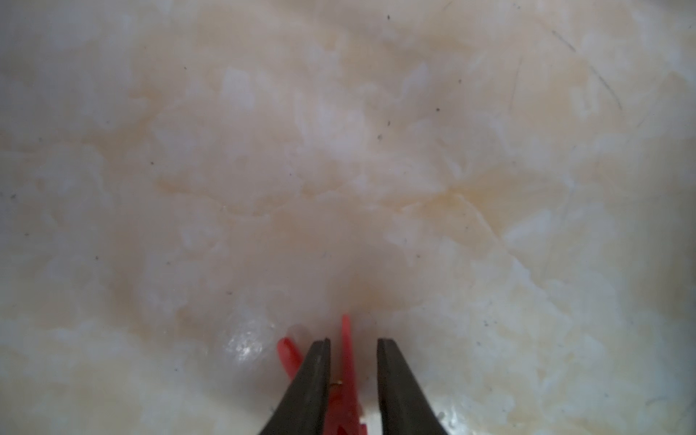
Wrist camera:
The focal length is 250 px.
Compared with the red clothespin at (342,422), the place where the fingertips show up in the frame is higher.
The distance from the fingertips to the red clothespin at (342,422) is 3 cm.
